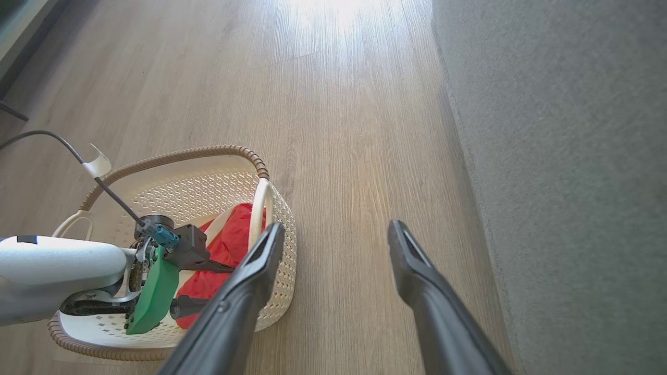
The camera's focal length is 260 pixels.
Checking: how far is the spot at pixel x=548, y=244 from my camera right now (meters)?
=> 0.142 m
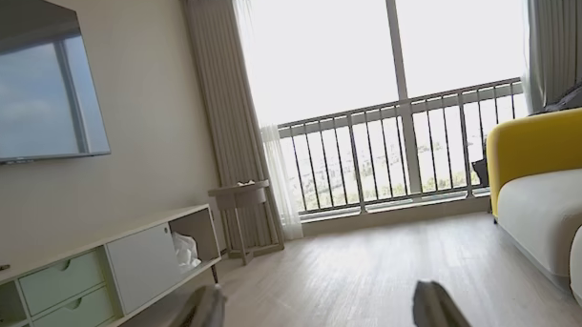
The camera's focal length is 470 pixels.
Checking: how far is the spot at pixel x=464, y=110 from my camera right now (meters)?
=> 3.560 m
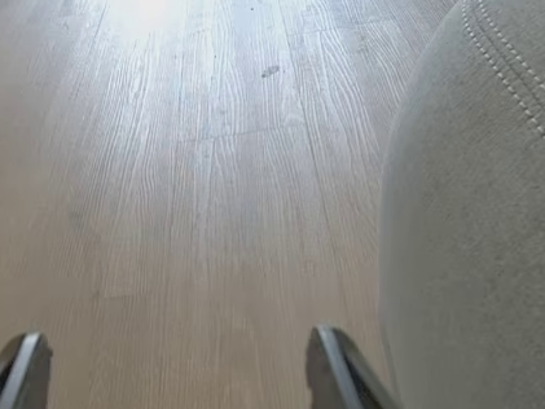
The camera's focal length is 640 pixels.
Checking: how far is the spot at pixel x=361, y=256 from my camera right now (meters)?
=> 0.681 m
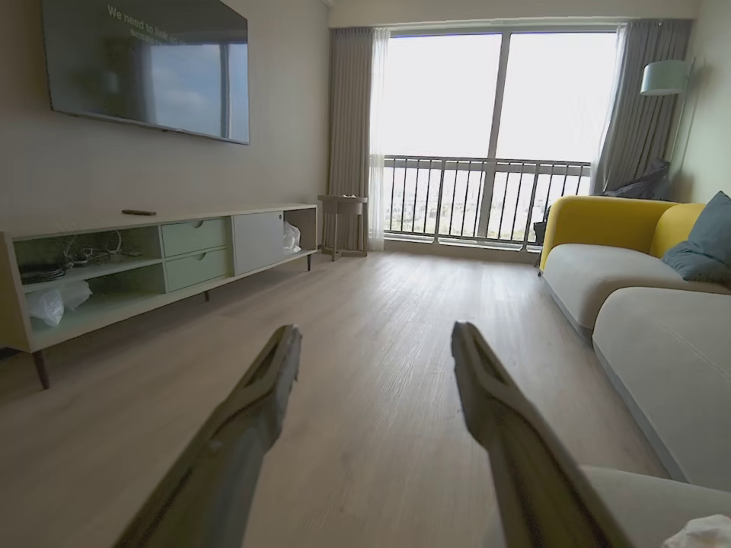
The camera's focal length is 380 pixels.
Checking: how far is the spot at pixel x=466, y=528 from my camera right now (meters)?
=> 0.764 m
